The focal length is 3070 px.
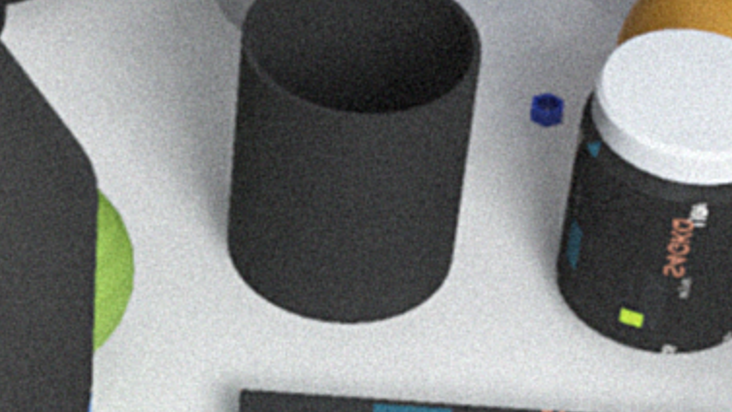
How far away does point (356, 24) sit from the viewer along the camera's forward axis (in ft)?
3.783

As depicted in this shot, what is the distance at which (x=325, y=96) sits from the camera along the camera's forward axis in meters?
1.176

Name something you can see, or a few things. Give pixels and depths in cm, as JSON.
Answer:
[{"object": "mug", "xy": [350, 177], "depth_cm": 109.3}, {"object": "nut", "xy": [552, 111], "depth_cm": 123.1}]

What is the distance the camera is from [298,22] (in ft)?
3.753

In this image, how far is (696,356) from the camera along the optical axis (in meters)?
1.145

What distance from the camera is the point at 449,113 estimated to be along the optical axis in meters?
1.091

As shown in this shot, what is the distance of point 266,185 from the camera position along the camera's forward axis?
1112mm

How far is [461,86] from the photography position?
1.091 meters
